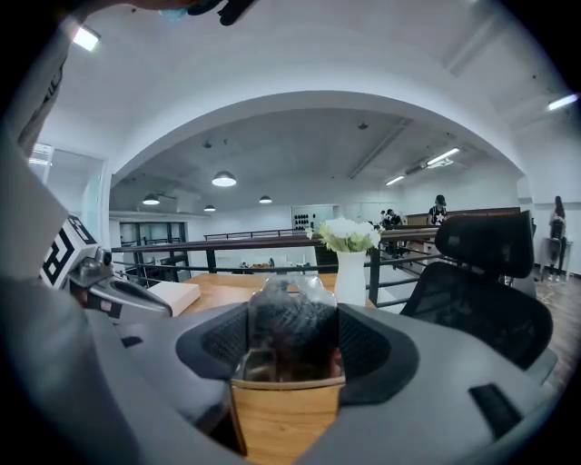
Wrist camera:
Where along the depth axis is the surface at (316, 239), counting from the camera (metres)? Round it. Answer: 0.90 metres
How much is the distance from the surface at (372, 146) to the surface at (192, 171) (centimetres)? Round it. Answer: 581 centimetres
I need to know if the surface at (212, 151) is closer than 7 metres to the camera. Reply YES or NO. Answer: YES
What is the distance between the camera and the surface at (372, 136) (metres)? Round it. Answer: 2.96 metres
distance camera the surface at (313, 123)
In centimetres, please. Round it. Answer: 259 centimetres
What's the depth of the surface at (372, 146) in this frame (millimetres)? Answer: 3418 millimetres
